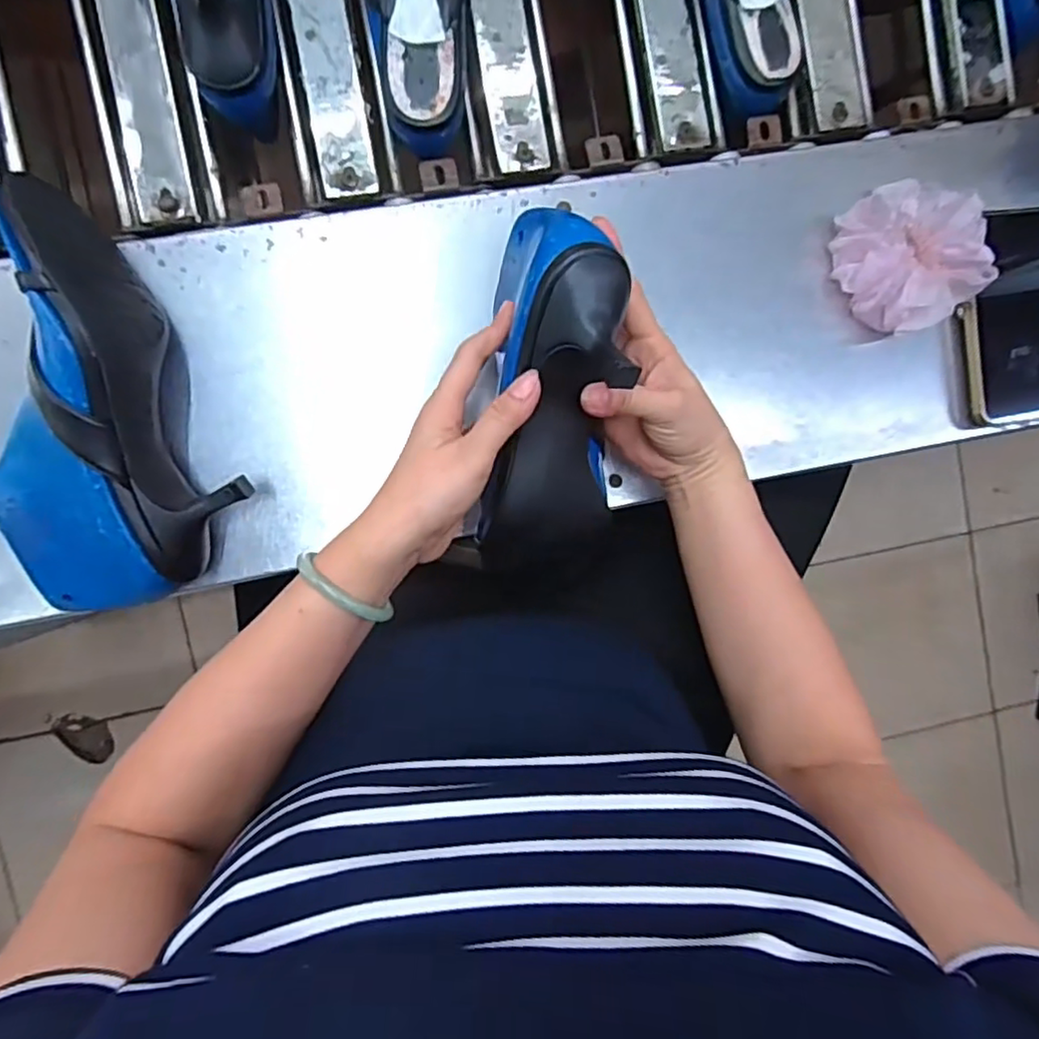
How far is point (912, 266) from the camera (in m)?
0.44
